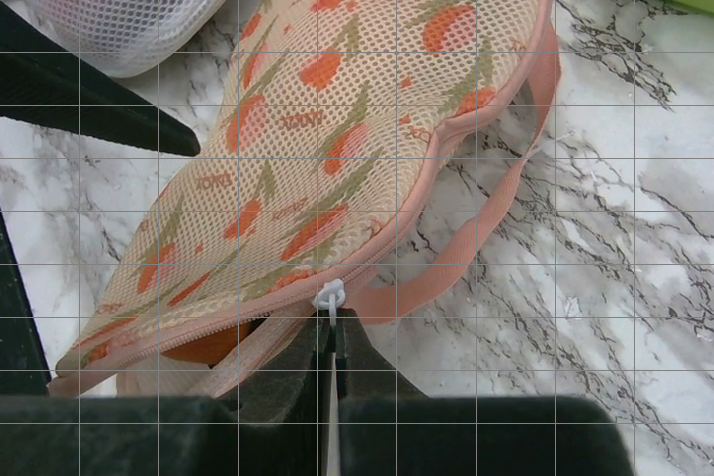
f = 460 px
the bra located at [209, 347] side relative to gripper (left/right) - Left
